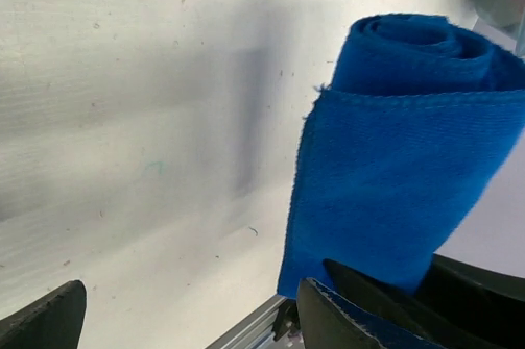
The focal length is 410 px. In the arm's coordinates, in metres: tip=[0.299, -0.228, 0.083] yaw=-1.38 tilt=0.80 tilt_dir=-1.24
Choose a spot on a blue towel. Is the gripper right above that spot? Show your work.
Blue towel: pixel (424, 109)
Going straight down, the gripper lands at: (82, 193)
Gap right in the picture ≈ 0.085 m
Gap up in the picture ≈ 0.050 m
Picture right, in the arm's axes = (cos(yaw), sin(yaw)) = (cos(-1.38), sin(-1.38)) = (0.190, -0.982)
Picture up, in the arm's axes = (-sin(yaw), cos(yaw)) = (0.982, 0.190)
Move = gap right × picture right + gap up × picture up = 0.085 × (0.190, -0.982) + 0.050 × (0.982, 0.190) = (0.065, -0.074) m
Goal = tip + move = (0.299, -0.228) + (0.065, -0.074) = (0.364, -0.302) m
Length of the move = √(0.065² + (-0.074)²) = 0.098 m
Lined up (within 0.02 m)? 0.098 ≥ 0.02, so no
